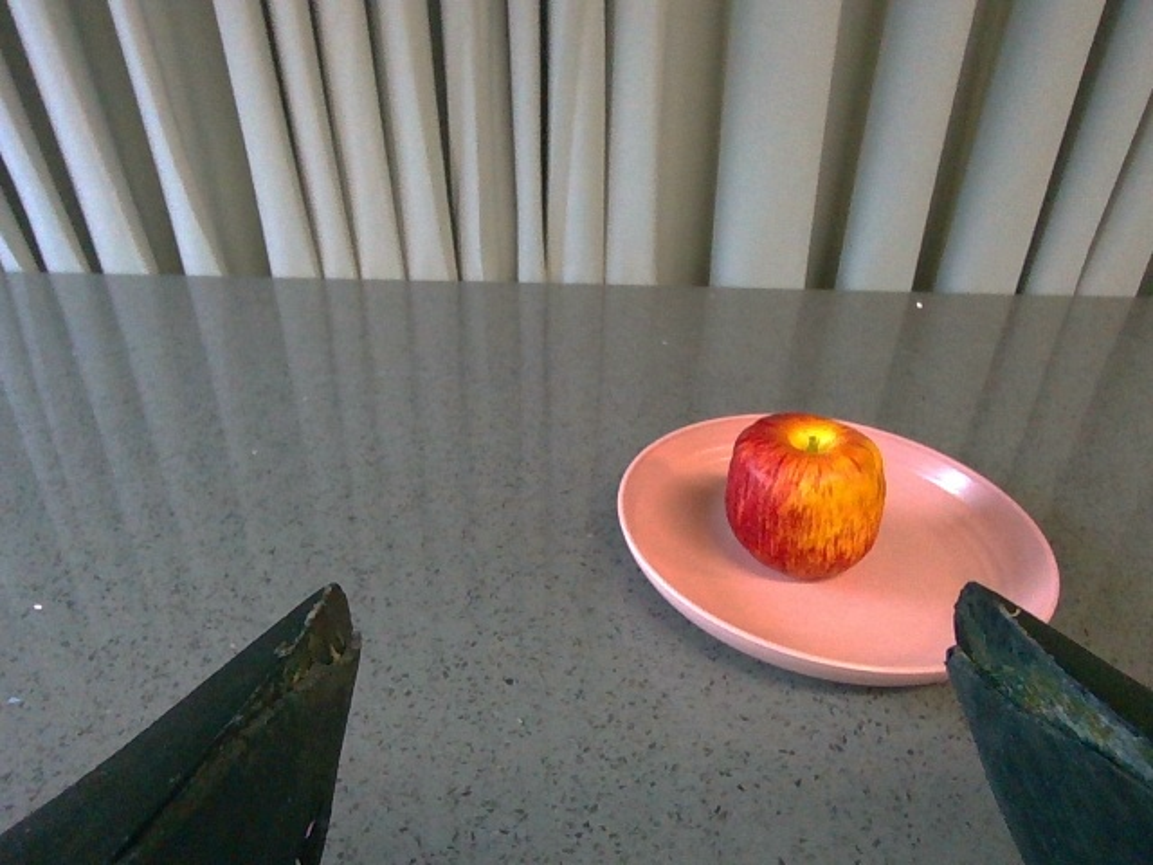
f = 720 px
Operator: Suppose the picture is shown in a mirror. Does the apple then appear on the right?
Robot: no
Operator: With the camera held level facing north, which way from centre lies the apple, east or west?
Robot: east
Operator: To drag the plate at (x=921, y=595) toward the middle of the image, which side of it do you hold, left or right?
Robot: left
